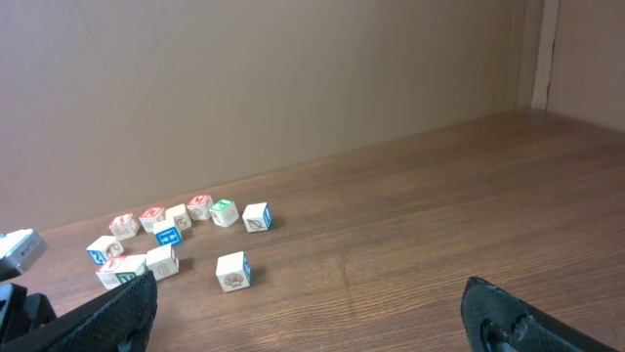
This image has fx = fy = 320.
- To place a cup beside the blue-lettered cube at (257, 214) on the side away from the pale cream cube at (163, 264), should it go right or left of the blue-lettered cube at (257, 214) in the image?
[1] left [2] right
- 2
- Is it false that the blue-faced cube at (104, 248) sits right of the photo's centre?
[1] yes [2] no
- 1
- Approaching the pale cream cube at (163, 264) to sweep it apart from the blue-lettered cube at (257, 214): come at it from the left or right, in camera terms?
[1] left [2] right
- 2
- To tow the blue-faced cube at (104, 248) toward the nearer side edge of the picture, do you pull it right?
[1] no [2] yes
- 1
